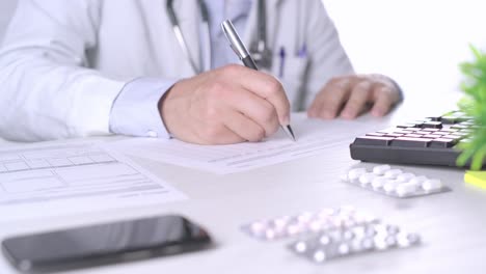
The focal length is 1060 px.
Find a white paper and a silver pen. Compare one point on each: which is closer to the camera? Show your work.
White paper: at (247, 151), depth ≈ 100.1 cm
Silver pen: at (246, 58), depth ≈ 110.5 cm
Depths: 100.1 < 110.5
Closer to the camera: white paper
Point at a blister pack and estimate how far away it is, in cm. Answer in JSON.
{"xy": [307, 223], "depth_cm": 73.1}
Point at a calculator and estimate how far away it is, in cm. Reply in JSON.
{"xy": [416, 141], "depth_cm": 89.2}
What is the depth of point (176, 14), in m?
1.497
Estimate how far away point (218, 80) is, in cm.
106.4
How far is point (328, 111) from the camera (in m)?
1.217
